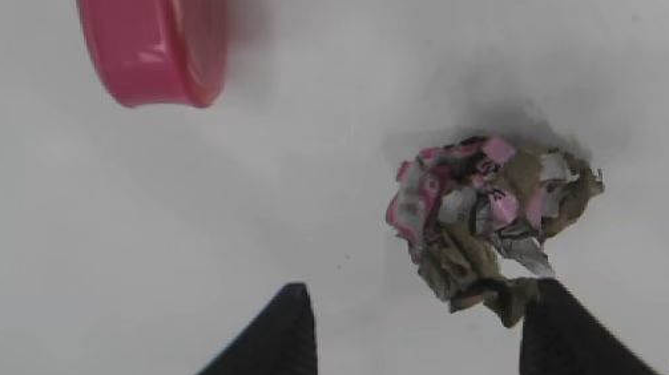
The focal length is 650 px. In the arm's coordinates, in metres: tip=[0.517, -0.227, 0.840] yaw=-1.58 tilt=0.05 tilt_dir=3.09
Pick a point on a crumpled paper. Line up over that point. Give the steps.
Crumpled paper: at (488, 217)
Where the gripper would land: (412, 213)
Error right in the picture ≈ 0.019 m
Error up in the picture ≈ -0.006 m
Picture right, in the arm's axes = (cos(yaw), sin(yaw)) = (cos(-1.58), sin(-1.58)) = (-0.009, -1.000)
Picture up, in the arm's axes = (-sin(yaw), cos(yaw)) = (1.000, -0.009)
Move = error right × picture right + error up × picture up = 0.019 × (-0.009, -1.000) + (-0.006) × (1.000, -0.009) = (-0.006, -0.019) m
Goal = tip + move = (0.517, -0.227) + (-0.006, -0.019) = (0.511, -0.246) m
Length of the move = √((-0.006)² + (-0.019)²) = 0.01992 m
Lined up to begin with (within 0.02 m)? 0.01992 < 0.02, so yes
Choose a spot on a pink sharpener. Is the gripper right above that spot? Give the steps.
Pink sharpener: at (156, 7)
Where the gripper would land: (412, 213)
Error right in the picture ≈ -0.046 m
Error up in the picture ≈ 0.049 m
Picture right, in the arm's axes = (cos(yaw), sin(yaw)) = (cos(-1.58), sin(-1.58)) = (-0.009, -1.000)
Picture up, in the arm's axes = (-sin(yaw), cos(yaw)) = (1.000, -0.009)
Move = error right × picture right + error up × picture up = -0.046 × (-0.009, -1.000) + 0.049 × (1.000, -0.009) = (0.049, 0.046) m
Goal = tip + move = (0.517, -0.227) + (0.049, 0.046) = (0.566, -0.181) m
Length of the move = √(0.049² + 0.046²) = 0.067 m
Lined up (within 0.02 m)? 0.067 ≥ 0.02, so no
